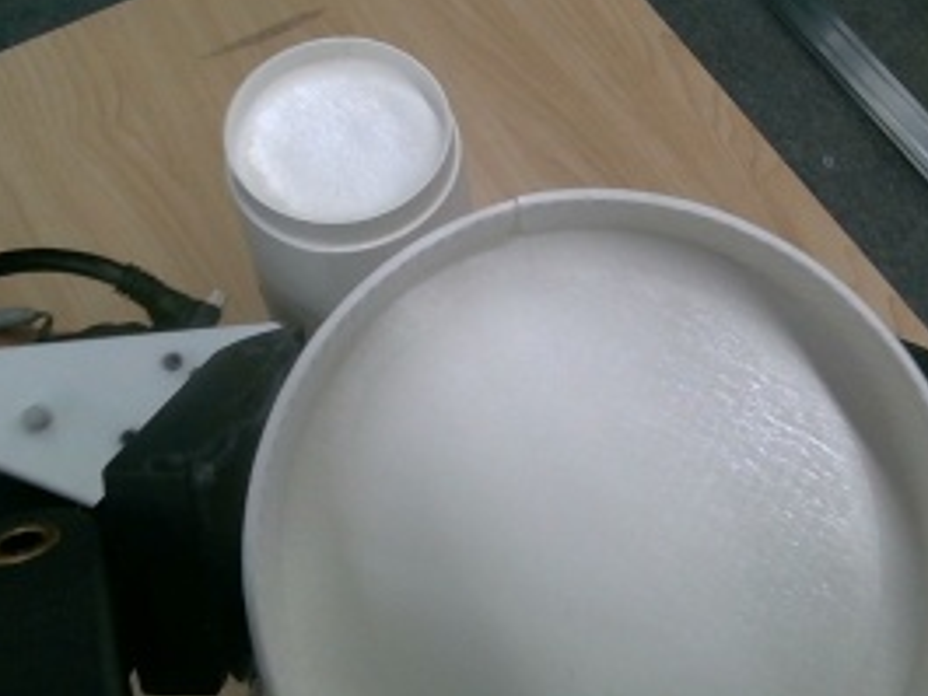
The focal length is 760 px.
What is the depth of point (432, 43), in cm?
51.4
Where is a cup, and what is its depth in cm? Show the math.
Pixel: (348, 180)
Opposite edges: (240, 206), (458, 141)
Size in pixels = sqrt((458 - 240)^2 + (206 - 141)^2) = 227 px
Actual size ≈ 6.1 cm
Depth = focal length * actual size / size in pixels = 760 * 6.1 / 227 = 20.4 cm
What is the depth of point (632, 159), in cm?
48.9
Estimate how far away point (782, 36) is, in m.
1.355
